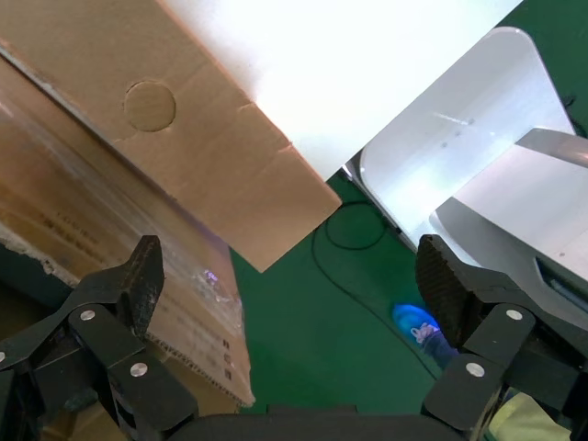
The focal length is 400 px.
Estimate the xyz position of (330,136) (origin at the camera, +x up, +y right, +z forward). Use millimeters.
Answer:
(88, 37, 426)

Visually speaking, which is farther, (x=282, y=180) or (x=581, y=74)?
(x=581, y=74)

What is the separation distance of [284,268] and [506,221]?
0.65 metres

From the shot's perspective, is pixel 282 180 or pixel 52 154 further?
pixel 52 154

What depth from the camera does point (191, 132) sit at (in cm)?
14.4

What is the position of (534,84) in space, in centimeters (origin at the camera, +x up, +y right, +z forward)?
(27.4, 48.0, 84.8)

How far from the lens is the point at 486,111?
2.781 ft

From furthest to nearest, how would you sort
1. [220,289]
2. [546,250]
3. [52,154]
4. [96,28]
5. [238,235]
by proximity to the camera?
[546,250]
[220,289]
[52,154]
[238,235]
[96,28]

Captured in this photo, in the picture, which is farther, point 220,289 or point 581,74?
point 581,74

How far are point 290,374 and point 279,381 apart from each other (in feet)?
0.16

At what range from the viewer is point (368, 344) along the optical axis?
1.51m

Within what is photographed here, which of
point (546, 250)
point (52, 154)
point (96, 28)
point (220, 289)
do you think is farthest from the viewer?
point (546, 250)

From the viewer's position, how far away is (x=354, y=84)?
41.1 centimetres

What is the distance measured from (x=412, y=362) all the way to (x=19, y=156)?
166.2 centimetres

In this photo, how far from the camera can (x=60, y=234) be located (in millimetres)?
220

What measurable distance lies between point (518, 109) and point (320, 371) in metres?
1.08

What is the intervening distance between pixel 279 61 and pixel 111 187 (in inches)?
7.61

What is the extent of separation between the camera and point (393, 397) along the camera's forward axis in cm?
172.2

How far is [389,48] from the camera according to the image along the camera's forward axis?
15.95 inches

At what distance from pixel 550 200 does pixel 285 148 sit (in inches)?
28.66

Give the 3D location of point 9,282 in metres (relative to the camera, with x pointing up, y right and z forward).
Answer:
(-0.080, -0.365, 0.478)

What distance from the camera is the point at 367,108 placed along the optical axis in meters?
0.43

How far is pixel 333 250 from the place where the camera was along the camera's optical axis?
1259 millimetres
